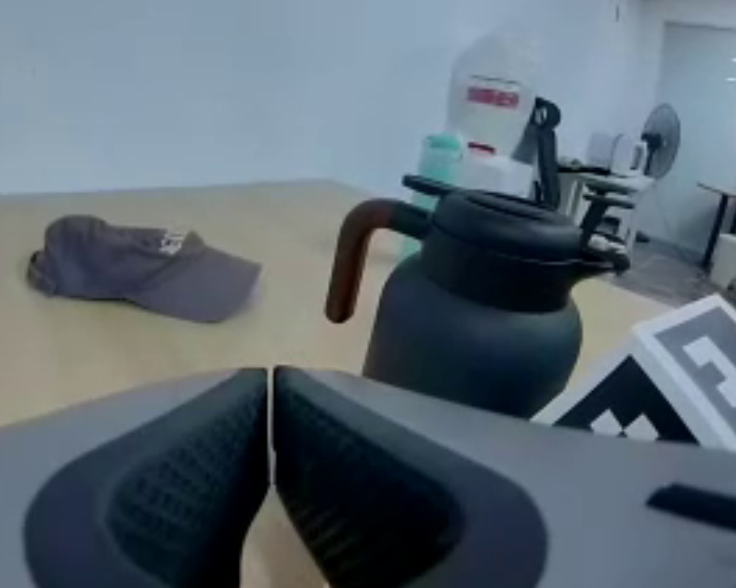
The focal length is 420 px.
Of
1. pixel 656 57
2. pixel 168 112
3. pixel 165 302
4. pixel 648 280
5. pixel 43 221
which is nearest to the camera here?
pixel 165 302

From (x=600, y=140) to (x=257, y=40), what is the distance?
8.954ft

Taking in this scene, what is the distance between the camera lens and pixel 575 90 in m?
2.614

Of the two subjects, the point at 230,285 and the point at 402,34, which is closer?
the point at 230,285

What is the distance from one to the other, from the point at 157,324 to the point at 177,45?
694mm

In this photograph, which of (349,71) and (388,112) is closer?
(349,71)

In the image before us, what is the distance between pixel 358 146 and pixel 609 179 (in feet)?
6.292

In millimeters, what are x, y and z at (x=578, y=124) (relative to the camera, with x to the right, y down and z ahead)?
(1568, -1128, 2854)

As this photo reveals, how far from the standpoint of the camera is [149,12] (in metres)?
0.687

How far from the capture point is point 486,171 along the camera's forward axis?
62.56 inches

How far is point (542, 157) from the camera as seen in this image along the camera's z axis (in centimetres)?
229.3

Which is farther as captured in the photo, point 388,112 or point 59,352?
point 388,112

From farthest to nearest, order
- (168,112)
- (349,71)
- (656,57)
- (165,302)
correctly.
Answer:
(656,57) → (349,71) → (168,112) → (165,302)

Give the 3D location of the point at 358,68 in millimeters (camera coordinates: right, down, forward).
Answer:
(-9, -690, 1193)

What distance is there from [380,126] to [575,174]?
1.682 m

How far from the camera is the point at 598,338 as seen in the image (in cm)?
63.5

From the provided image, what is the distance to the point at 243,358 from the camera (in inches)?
17.78

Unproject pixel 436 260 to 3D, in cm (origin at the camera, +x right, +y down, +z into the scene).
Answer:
(4.4, -2.0, 27.7)

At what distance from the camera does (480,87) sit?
5.047ft

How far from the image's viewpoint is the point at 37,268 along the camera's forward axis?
44.9cm

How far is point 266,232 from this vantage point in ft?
2.567

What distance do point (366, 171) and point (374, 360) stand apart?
47.66 inches

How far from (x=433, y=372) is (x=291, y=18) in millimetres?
1042
